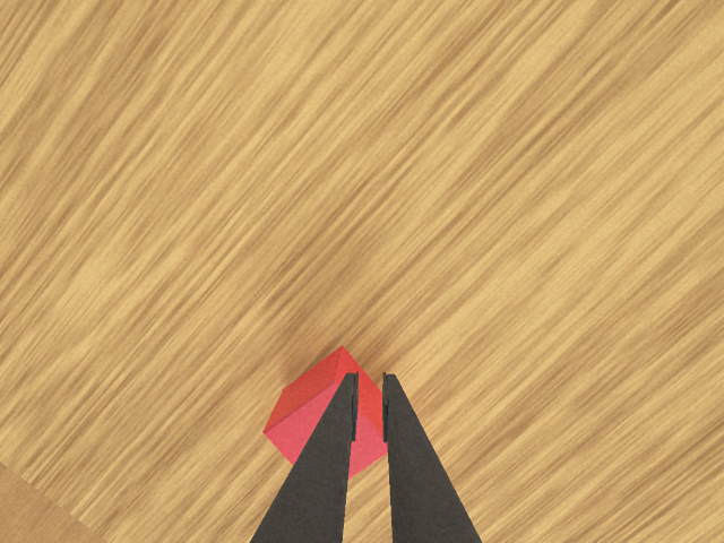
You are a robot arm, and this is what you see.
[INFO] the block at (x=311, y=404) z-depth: 6.4 in
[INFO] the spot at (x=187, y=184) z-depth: 7.4 in
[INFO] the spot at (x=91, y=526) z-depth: 8.9 in
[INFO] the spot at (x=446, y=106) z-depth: 7.0 in
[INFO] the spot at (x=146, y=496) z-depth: 8.7 in
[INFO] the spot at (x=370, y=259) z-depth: 7.5 in
